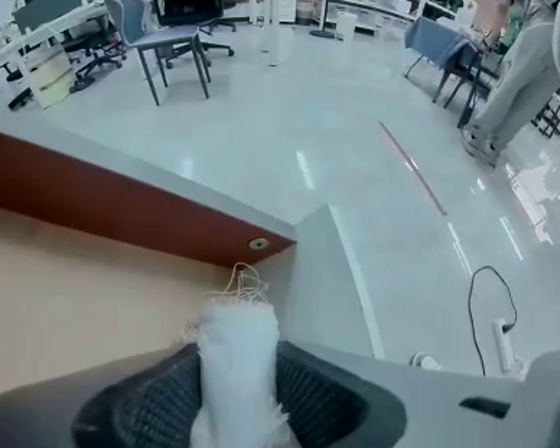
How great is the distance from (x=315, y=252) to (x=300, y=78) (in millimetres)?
1944

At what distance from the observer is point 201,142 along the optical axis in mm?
1046

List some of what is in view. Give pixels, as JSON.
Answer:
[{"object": "open drawer", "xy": [19, 305]}]

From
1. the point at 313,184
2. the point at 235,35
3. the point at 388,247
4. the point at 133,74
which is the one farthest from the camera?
the point at 235,35

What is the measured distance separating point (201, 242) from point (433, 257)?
0.986 metres

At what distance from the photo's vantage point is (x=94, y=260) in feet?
0.295

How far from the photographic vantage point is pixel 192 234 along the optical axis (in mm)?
116

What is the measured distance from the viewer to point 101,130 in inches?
42.25

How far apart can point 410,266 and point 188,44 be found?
2641 mm

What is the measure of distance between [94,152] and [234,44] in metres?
3.097

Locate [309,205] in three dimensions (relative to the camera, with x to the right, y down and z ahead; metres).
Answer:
(0.119, -0.072, 0.886)

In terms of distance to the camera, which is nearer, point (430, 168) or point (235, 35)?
point (430, 168)

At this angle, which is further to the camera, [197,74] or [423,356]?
[197,74]

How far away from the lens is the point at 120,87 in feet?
4.811

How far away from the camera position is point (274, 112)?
1.280 meters

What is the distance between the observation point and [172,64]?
5.773ft

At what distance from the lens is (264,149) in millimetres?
1056

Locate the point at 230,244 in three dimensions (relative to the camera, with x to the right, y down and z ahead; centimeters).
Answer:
(-3.1, 1.3, 13.3)
